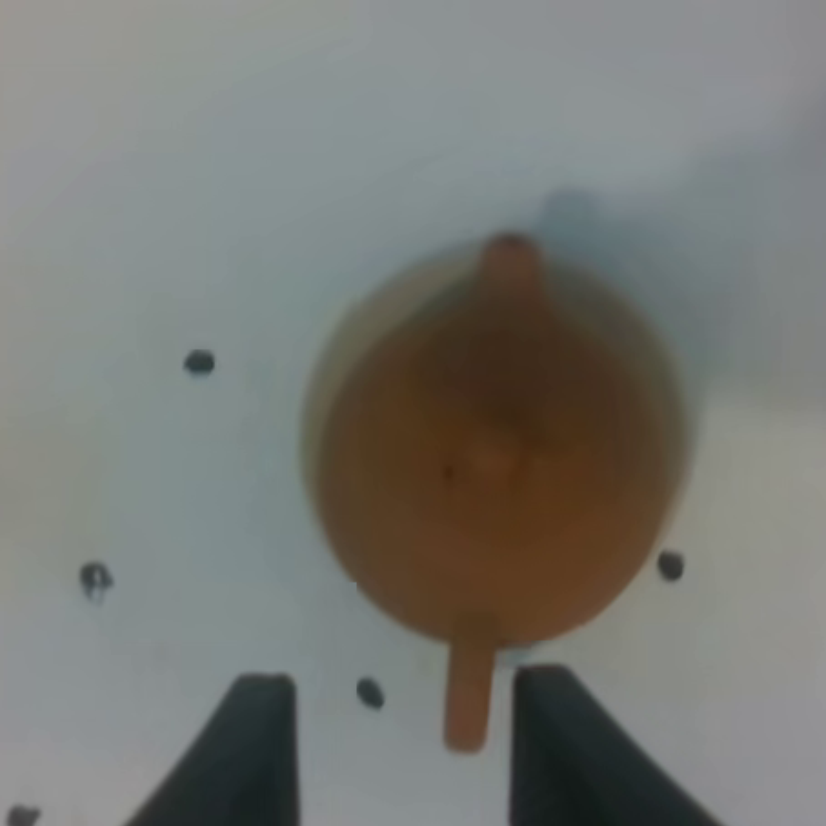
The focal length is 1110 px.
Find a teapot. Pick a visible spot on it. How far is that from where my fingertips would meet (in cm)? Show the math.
Where the fingertips would meet: at (384, 714), depth ≈ 12.0 cm
Teapot: at (493, 457), depth ≈ 25.1 cm
Forward = object depth − fingertip depth = 25.1 − 12.0 = 13.1 cm
Right of the fingertips ≈ 2.7 cm
Down from the fingertips ≈ -2.6 cm
Total distance = √(forward² + right² + down²) = √(13.1² + 2.7² + (-2.6)²) = 13.6 cm
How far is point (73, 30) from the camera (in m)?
0.338
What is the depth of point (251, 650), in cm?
32.4
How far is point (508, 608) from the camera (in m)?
0.257
